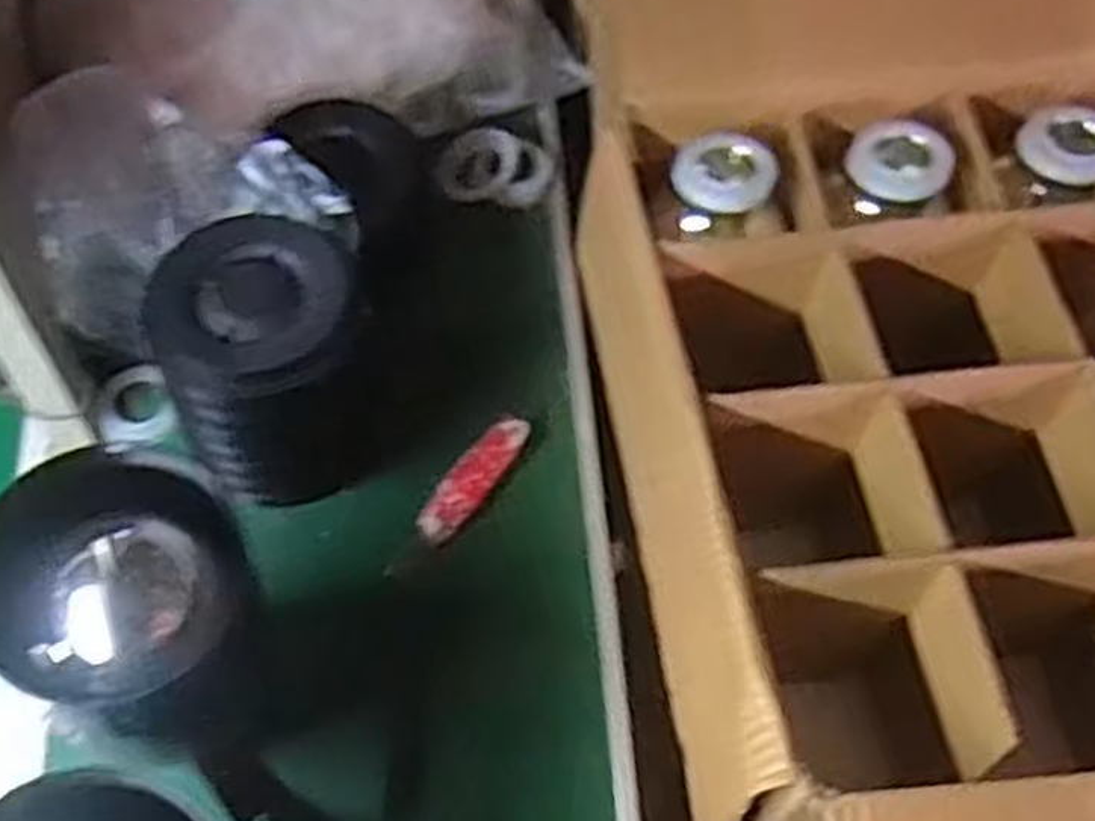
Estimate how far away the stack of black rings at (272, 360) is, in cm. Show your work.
Edges: (261, 215), (263, 506)
Physical span ≈ 17.5 cm
Span in the image = √((263 - 261)² + (506 - 215)²) = 291 px
Focal length ≈ 1170 px
Depth = focal length · physical span / span in the image = 1170 · 17.5 / 291 = 70.4 cm
